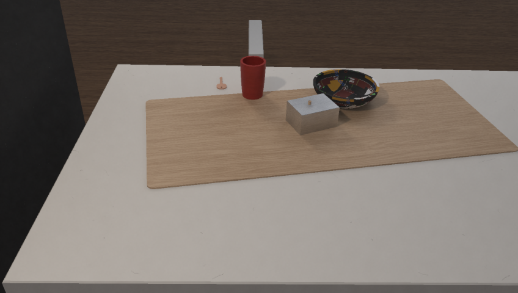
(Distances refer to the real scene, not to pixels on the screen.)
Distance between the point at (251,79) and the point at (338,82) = 19.4 centimetres
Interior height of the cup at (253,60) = 7.1 centimetres
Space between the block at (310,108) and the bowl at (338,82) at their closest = 1.0 centimetres
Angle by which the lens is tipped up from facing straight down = 56 degrees
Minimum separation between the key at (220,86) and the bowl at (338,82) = 17.8 centimetres
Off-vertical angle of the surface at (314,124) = 0 degrees
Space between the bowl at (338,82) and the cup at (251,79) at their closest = 9.5 centimetres
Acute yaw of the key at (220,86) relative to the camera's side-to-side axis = 85 degrees
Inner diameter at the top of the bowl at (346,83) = 11.9 centimetres
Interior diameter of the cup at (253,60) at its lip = 4.1 centimetres
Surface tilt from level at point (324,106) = 0 degrees
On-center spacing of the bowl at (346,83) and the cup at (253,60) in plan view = 18.3 centimetres
